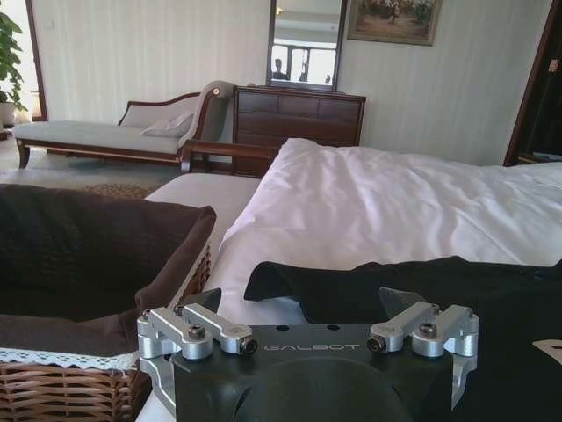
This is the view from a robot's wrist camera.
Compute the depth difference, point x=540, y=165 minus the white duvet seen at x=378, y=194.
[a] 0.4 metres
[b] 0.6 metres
[b] 0.6 metres
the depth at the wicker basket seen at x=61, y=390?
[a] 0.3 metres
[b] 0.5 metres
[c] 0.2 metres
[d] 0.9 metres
[a] 0.3 metres
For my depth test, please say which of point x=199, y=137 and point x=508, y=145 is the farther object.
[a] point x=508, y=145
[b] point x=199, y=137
[a] point x=508, y=145
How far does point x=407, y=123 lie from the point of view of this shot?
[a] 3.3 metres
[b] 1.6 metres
[a] 3.3 metres
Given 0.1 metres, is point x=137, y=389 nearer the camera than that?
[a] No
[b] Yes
[a] No
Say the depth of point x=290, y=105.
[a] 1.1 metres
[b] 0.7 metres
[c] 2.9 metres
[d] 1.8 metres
[c] 2.9 metres
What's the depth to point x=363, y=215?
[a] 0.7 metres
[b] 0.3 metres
[a] 0.7 metres
